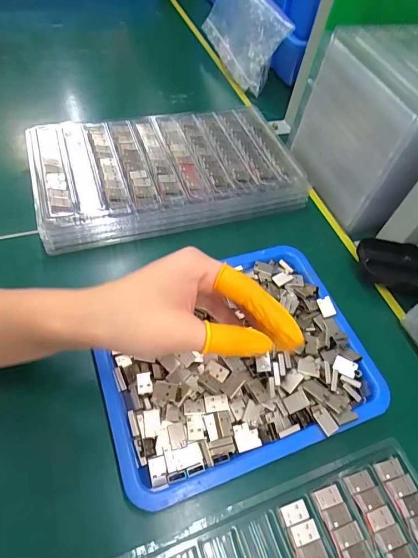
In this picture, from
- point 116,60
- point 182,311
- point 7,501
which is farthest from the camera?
point 116,60

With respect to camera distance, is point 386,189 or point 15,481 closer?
point 15,481

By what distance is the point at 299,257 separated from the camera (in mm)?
377

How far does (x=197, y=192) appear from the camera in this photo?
39.9 centimetres

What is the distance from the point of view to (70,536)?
0.256 meters

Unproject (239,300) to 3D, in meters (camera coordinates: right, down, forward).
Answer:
(0.019, 0.013, 0.230)

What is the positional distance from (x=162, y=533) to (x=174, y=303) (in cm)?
16.5

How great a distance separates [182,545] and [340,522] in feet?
0.363

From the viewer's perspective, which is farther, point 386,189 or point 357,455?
point 386,189

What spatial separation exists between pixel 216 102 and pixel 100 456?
53.9 centimetres

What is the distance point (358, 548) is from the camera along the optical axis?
0.263 meters

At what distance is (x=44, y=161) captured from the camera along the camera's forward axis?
18.46 inches

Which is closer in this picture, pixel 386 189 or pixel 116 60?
pixel 386 189

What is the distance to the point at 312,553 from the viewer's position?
0.259 metres

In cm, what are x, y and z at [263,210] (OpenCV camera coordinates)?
(6.3, -8.0, 43.2)

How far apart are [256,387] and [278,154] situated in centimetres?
28.5

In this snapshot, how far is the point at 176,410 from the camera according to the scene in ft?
0.950

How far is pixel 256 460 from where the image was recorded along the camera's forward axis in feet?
0.883

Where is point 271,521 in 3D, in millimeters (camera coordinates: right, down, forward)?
(43, 167, 266)

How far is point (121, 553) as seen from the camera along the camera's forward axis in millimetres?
250

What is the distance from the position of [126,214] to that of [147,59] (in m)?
0.586

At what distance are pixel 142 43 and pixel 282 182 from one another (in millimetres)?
523

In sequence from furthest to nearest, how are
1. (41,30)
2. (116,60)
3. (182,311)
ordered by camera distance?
(116,60), (41,30), (182,311)
